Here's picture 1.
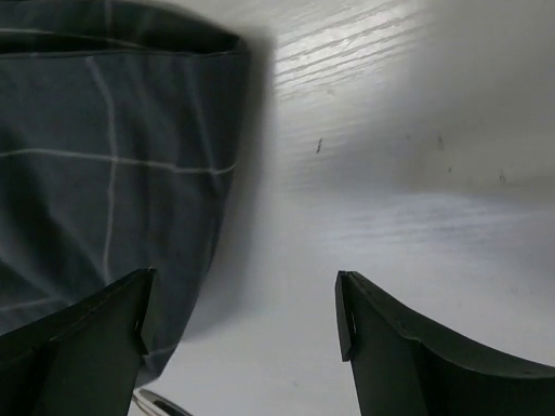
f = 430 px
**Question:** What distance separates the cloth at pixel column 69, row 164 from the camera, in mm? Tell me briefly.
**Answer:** Roughly 193 millimeters.

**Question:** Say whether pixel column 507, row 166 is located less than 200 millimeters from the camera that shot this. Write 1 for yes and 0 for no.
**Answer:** 1

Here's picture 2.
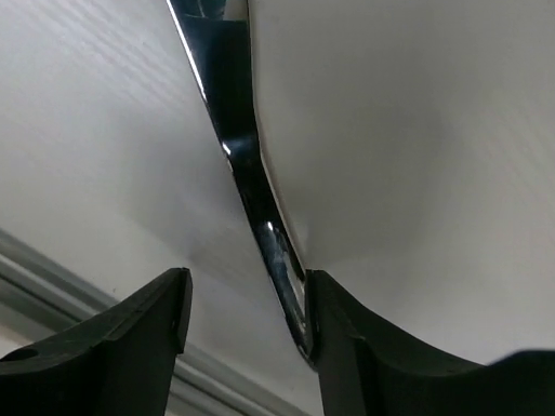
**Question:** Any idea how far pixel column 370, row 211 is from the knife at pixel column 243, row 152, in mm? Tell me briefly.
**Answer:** I'd say 46 millimeters.

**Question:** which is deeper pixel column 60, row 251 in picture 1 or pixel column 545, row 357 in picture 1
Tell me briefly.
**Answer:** Pixel column 60, row 251 in picture 1, by depth.

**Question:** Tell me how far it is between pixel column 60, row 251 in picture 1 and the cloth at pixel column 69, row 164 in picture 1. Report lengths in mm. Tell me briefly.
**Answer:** Somewhere around 50 millimeters.

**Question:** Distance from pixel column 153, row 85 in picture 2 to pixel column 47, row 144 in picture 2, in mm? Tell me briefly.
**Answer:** Roughly 42 millimeters in a straight line.

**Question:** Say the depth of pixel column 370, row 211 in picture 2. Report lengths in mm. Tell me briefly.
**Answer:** Somewhere near 140 millimeters.

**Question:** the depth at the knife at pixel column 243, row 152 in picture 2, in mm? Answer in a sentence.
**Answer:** The camera is 129 millimeters from the knife at pixel column 243, row 152 in picture 2.

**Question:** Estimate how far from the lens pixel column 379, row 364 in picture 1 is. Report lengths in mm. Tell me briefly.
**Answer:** The depth is 101 millimeters.

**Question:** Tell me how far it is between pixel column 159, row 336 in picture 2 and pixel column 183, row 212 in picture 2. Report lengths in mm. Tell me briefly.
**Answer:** Approximately 45 millimeters.

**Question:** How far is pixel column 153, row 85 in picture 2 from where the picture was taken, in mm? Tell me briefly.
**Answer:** Close to 121 millimeters.

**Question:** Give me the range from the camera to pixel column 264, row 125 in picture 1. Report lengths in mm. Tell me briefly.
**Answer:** Maybe 180 millimeters.

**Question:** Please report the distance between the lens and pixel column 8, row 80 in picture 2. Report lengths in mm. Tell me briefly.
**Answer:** Its depth is about 122 millimeters.

